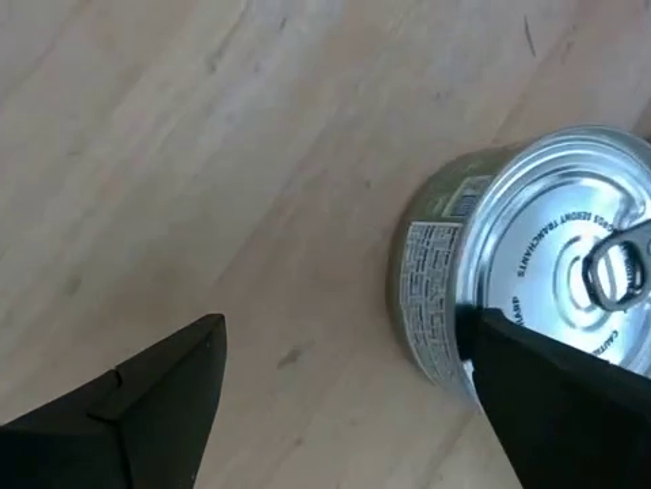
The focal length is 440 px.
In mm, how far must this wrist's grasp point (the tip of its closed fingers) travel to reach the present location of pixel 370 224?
35

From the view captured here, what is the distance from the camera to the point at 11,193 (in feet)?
0.322

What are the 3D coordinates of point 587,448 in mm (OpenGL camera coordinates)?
(40, -31, -68)

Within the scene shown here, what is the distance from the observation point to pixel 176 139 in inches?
4.34

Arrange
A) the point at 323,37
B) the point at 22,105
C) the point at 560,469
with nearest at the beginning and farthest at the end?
the point at 560,469 → the point at 22,105 → the point at 323,37

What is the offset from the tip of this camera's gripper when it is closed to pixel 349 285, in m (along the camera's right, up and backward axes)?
(0.003, 0.008, -0.020)

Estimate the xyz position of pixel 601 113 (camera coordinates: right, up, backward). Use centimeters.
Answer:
(9.6, 4.6, -15.8)

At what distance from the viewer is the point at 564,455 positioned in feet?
0.240

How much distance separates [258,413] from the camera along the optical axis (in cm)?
12.3

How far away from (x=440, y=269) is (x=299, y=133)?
0.172ft

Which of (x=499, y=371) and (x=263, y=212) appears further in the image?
(x=263, y=212)

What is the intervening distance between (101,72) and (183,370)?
7.5cm

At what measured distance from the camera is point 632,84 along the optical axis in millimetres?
162

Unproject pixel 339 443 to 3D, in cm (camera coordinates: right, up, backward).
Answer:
(0.4, -6.0, -13.3)

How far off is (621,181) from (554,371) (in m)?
0.068

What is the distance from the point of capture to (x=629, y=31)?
0.160 meters

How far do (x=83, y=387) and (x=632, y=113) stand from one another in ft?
0.624

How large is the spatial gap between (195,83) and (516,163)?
8.2cm

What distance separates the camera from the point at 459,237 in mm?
108

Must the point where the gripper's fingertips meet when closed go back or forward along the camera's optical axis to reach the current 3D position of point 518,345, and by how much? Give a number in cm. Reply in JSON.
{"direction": "back", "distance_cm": 2.5}

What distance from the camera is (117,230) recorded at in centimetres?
10.7

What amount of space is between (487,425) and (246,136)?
124 millimetres

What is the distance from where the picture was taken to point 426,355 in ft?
0.394

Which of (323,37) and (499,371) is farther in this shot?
(323,37)

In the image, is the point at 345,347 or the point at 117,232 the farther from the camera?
the point at 345,347

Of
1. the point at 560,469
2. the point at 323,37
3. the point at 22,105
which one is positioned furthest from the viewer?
the point at 323,37

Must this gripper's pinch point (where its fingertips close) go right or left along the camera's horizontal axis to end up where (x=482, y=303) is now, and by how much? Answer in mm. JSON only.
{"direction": "right", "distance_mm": 34}
